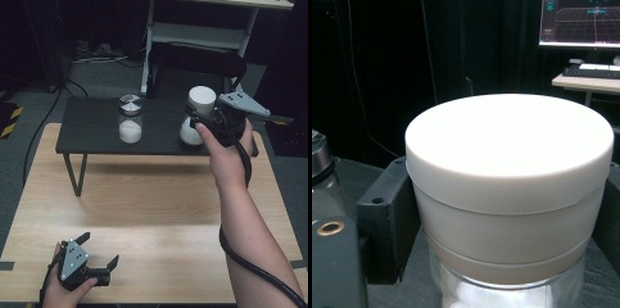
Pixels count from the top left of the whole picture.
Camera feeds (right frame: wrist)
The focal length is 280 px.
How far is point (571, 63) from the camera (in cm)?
197.9
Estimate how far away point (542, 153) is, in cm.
6.7
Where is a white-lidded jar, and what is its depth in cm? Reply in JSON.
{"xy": [510, 193], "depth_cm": 6.2}
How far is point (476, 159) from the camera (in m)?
0.066
